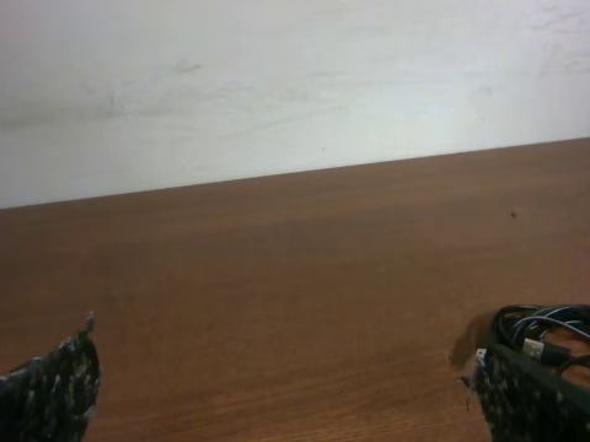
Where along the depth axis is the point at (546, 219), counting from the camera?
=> 46.3cm
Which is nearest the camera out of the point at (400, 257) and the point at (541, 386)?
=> The point at (541, 386)
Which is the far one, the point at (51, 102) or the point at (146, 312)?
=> The point at (51, 102)
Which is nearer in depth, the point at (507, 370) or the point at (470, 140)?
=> The point at (507, 370)
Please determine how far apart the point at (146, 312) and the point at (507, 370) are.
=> 34.4cm
